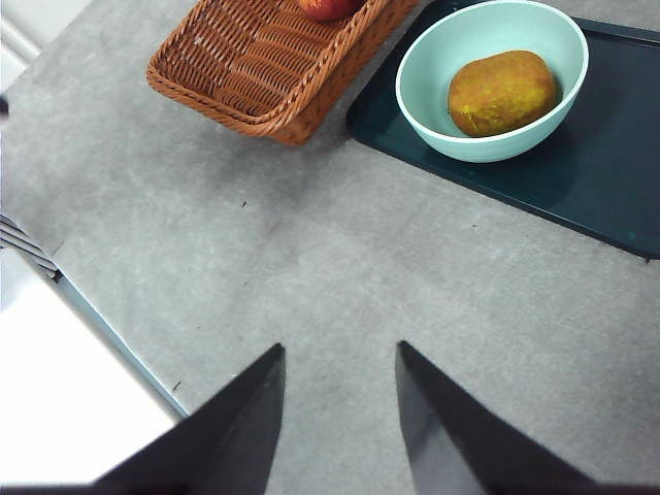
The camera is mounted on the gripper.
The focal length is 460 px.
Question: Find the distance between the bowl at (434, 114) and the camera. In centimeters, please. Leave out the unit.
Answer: 35.1

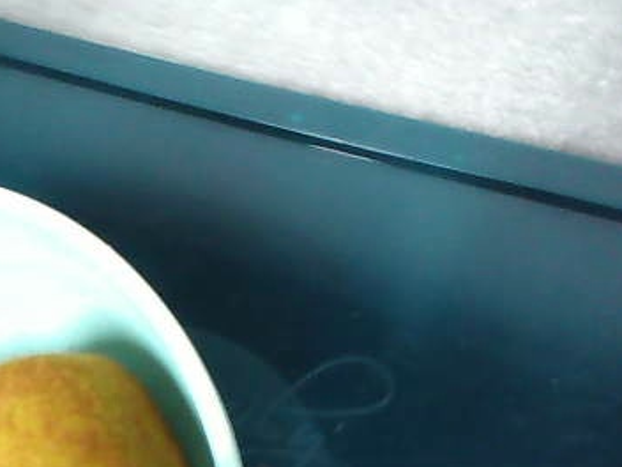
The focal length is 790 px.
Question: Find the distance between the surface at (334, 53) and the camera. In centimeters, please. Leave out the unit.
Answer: 20.4

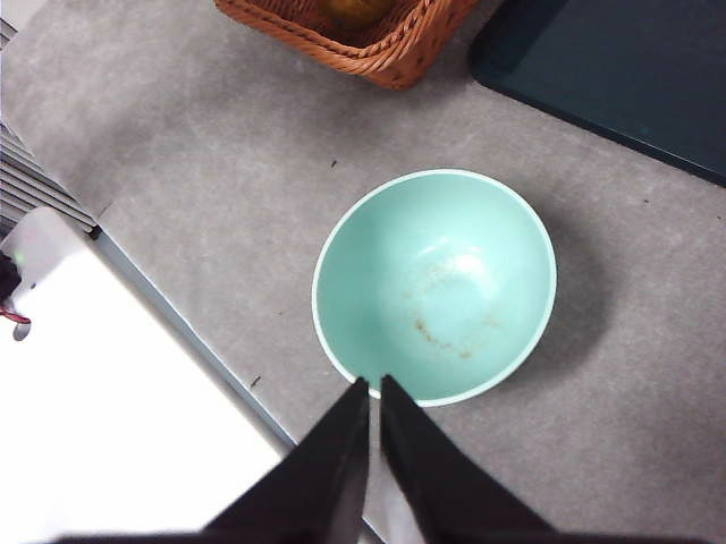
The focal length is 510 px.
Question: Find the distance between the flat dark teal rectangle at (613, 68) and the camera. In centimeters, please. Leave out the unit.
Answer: 30.5

